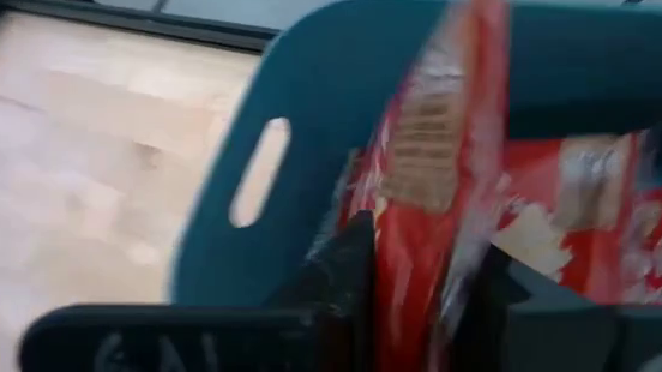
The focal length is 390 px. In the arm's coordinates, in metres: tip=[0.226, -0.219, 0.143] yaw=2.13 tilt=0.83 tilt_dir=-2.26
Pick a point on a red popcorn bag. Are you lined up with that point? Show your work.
Red popcorn bag: pixel (434, 168)
Going straight down, the gripper lands at: (454, 281)
Error right in the image ≈ 0.017 m, after correcting for the viewing angle (in raw pixels, the point is left of the landing spot)
Error up in the image ≈ 0.001 m
Image right, in the arm's axes = (cos(yaw), sin(yaw)) = (cos(2.13), sin(2.13)) = (-0.531, 0.848)
Image up, in the arm's axes = (-sin(yaw), cos(yaw)) = (-0.848, -0.531)
Move = error right × image right + error up × image up = 0.017 × (-0.531, 0.848) + 0.001 × (-0.848, -0.531) = (-0.010, 0.014) m
New position = tip + move = (0.226, -0.219) + (-0.010, 0.014) = (0.216, -0.205) m
Distance to move = √((-0.010)² + 0.014²) = 0.017 m
Lined up (within 0.02 m)? 0.017 < 0.02, so yes
